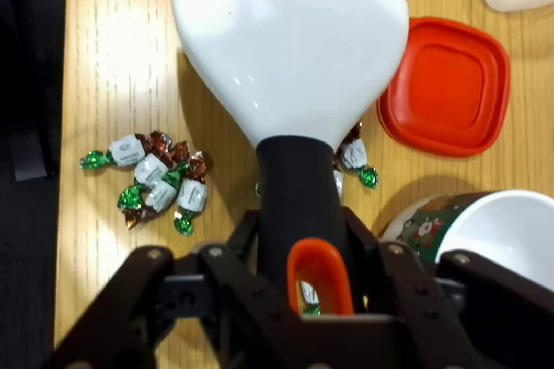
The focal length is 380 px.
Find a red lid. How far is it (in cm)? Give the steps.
Location: (448, 86)
Endpoints: (425, 152), (473, 27)
Size in the image = √((473 − 425)² + (152 − 27)²) = 134 px
True size ≈ 11.2 cm
Distance = focal length × true size ÷ size in the image = 380 × 11.2 ÷ 134 = 31.8 cm
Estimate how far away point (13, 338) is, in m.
0.958
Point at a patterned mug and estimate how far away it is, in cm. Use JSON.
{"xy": [430, 225], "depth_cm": 24.8}
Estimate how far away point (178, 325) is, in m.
0.121
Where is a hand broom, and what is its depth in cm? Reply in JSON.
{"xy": [294, 63], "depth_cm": 18.9}
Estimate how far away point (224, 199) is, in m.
0.302
